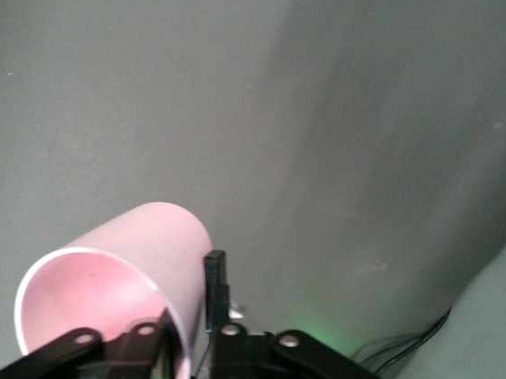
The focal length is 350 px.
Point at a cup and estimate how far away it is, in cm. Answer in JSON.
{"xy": [121, 275], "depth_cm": 18.7}
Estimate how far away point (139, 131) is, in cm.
54.9
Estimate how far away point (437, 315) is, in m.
0.747
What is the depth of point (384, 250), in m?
0.668
